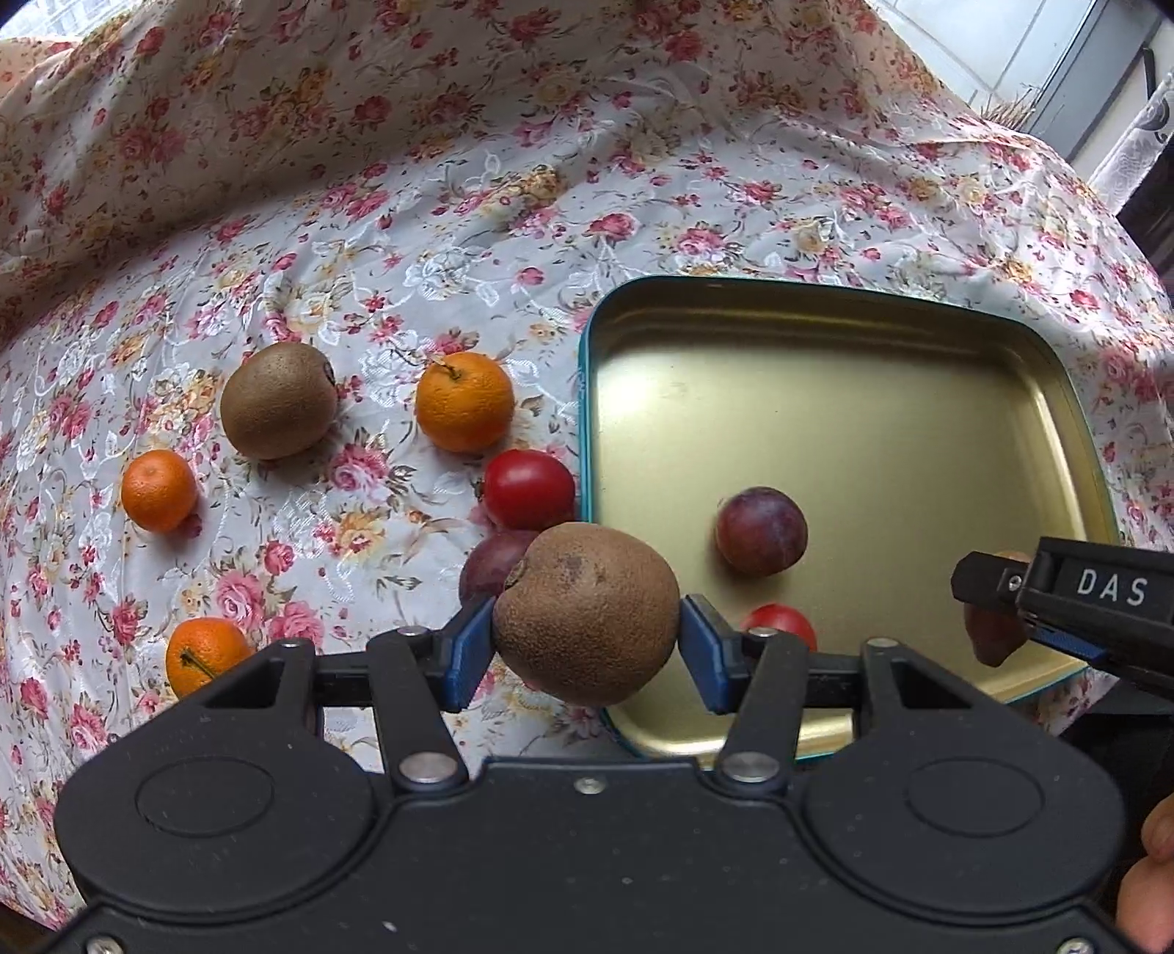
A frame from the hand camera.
**Question:** Tell me the distance between the camera and the plum at (760, 534).
**Answer:** Measured from the camera, the plum at (760, 534) is 20.3 cm away.

**Question:** Tell me the distance between the camera and the kiwi at (588, 610).
**Answer:** Measured from the camera, the kiwi at (588, 610) is 11.9 cm away.

**Question:** Tell me the distance between the camera and the red tomato at (527, 492).
**Answer:** Measured from the camera, the red tomato at (527, 492) is 20.8 cm away.

**Question:** Tell me the distance between the camera and the gold tray.
**Answer:** Measured from the camera, the gold tray is 25.5 cm away.

**Question:** How much jaw opening does the plum at (760, 534) require?
**Answer:** A grasp on the plum at (760, 534) requires a jaw opening of about 3.6 cm.

**Question:** 2.3 cm: is the red tomato at (527, 492) wider than that? Answer yes or no.
**Answer:** yes

